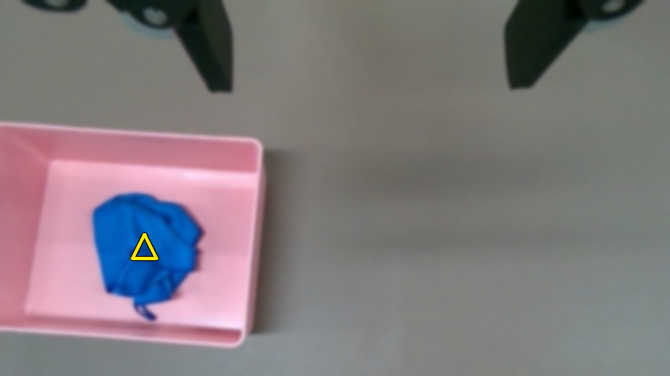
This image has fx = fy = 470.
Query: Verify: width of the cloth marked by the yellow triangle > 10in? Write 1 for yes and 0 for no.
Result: 0
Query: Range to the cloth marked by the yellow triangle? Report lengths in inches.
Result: 22.8
